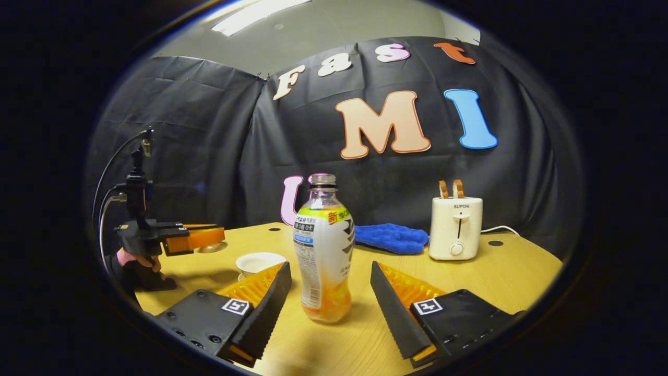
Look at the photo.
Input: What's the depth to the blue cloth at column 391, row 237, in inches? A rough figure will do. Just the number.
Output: 18
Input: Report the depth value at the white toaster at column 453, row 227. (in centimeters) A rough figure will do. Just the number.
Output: 29
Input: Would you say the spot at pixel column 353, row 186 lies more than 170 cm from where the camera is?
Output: no
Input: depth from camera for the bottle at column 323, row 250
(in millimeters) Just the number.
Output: 140
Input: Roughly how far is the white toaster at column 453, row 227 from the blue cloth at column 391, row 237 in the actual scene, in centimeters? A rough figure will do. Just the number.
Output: 20
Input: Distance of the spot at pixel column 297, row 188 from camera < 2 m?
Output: yes
